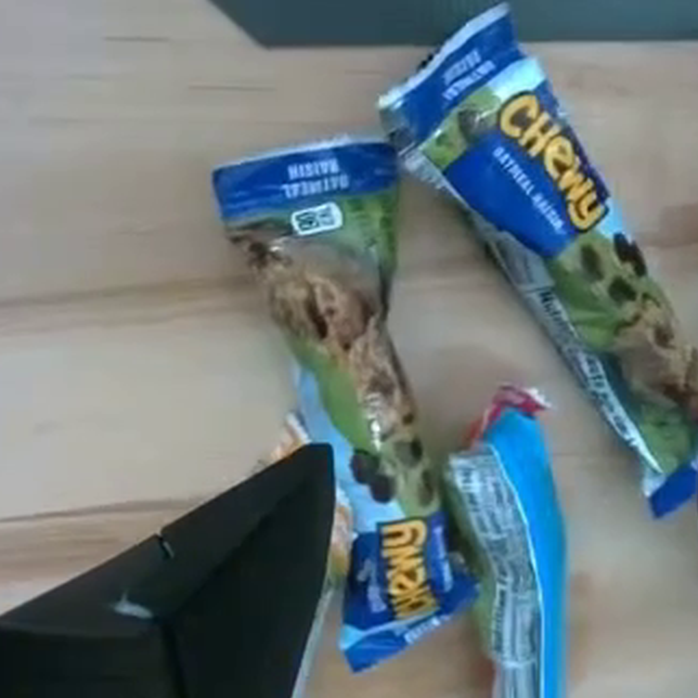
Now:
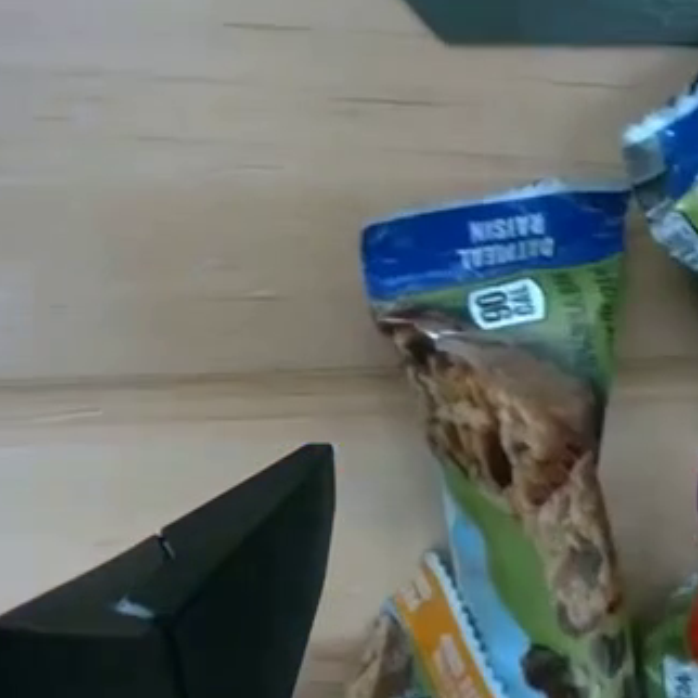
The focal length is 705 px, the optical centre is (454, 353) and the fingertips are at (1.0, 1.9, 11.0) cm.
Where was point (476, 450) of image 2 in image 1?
[302, 316]
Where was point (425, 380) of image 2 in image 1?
[265, 272]
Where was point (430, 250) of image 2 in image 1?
[261, 185]
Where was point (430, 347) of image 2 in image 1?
[266, 249]
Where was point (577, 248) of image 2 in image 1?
[365, 182]
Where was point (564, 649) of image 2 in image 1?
[376, 450]
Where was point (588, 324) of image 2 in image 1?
[374, 230]
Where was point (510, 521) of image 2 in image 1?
[330, 362]
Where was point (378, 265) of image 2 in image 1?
[225, 197]
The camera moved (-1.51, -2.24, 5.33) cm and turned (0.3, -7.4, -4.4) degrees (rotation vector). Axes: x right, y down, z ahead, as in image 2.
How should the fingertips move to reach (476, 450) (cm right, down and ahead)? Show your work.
Same point in image 1: (302, 316)
Lens distortion: small
Without the rotation = (302, 316) rotated by (-0.3, 7.4, 4.4) degrees = (398, 312)
Parallax in y = 312 - 450 = -138 px
Pixels from centre = 312 - 353 = -41 px
Depth = (focal length × move down - pixels from centre × move ahead) / parallax = (705 × (-2.24) - (-41) × 5.33) / (-138) = (-1579.2 - (-218.53)) / (-138) = -1360.67 / (-138) = 9.9 cm
Right of the camera = (x - centre x) × depth / focal length = (476 - 454) × 9.9 / 705 = 0.3 cm
Down from the camera = (y - centre y) × depth / focal length = (450 - 353) × 9.9 / 705 = 1.4 cm
From the fingertips = (right, down, depth) - fingertips = (0.3, 1.4, 9.9) - (1.0, 1.9, 11.0) = (-0.7, -0.5, -1.1) cm
Between the fingers? yes
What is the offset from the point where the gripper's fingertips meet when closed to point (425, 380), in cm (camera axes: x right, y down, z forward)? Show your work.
Same point in image 1: (265, 272)
Lens distortion: small
Without the rotation = (265, 272) rotated by (-0.3, 7.4, 4.4) degrees = (366, 267)
Parallax in y = 267 - 380 = -113 px
Pixels from centre = 267 - 353 = -86 px
Depth = (focal length × move down - pixels from centre × move ahead) / parallax = (705 × (-2.24) - (-86) × 5.33) / (-113) = (-1579.2 - (-458.38)) / (-113) = -1120.82 / (-113) = 9.9 cm
Right of the camera = (x - centre x) × depth / focal length = (425 - 454) × 9.9 / 705 = -0.4 cm
Down from the camera = (y - centre y) × depth / focal length = (380 - 353) × 9.9 / 705 = 0.4 cm
From the fingertips = (right, down, depth) - fingertips = (-0.4, 0.4, 9.9) - (1.0, 1.9, 11.0) = (-1.4, -1.5, -1.1) cm
Between the fingers? maybe
